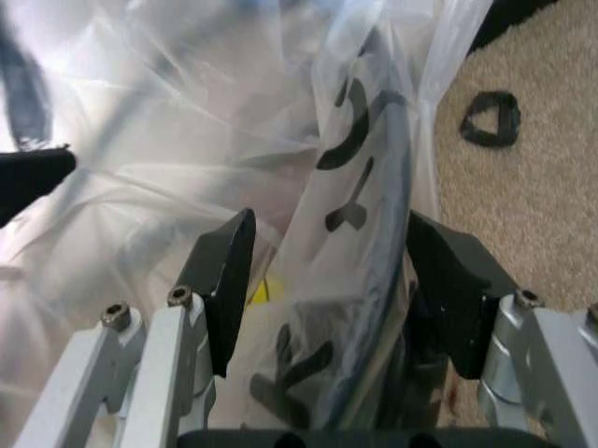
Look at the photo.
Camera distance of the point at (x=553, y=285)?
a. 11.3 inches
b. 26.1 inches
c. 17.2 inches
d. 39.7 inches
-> a.
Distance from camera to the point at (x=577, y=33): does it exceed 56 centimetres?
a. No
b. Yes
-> a.
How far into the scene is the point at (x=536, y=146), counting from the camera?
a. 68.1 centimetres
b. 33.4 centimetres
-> b.
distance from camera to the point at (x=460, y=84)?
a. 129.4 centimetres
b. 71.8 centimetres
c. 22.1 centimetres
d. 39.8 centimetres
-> d.
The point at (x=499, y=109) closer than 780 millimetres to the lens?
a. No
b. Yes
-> b.
